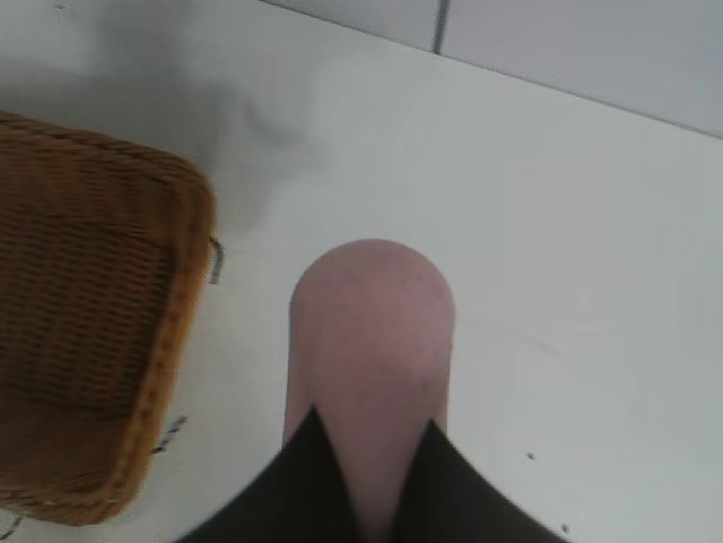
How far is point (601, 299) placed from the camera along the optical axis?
1.280ft

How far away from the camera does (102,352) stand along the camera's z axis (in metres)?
0.369

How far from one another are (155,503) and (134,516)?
1.4 centimetres

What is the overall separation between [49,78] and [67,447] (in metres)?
0.250

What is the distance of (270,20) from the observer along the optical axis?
0.424m

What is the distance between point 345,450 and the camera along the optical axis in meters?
0.086

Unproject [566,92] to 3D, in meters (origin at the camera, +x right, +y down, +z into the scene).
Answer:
(0.146, -0.121, 0.424)

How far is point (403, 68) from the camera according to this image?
0.421 metres

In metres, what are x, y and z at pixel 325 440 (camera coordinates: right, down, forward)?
(-0.006, 0.028, 0.088)

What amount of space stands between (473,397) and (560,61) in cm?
23.9

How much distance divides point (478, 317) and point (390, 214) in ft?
0.301

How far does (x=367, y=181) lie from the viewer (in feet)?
1.325

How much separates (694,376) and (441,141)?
228mm

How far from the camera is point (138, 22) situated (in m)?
0.420

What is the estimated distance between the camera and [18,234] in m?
0.380

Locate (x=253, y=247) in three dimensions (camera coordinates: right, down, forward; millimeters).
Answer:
(-76, -8, 393)

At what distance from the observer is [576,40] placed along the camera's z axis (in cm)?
39.3

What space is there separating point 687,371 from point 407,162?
0.756ft
